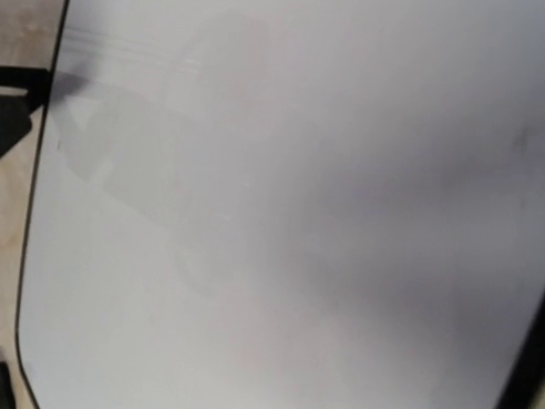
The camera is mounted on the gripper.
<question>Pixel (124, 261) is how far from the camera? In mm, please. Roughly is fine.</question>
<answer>256</answer>
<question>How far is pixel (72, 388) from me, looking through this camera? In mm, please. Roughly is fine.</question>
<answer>304</answer>
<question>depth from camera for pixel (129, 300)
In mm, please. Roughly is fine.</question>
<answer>253</answer>
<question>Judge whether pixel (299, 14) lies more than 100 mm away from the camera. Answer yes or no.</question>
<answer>Yes.</answer>
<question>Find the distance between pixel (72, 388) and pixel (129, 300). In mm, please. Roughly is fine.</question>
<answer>93</answer>
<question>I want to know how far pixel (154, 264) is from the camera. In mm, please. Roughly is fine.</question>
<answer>238</answer>
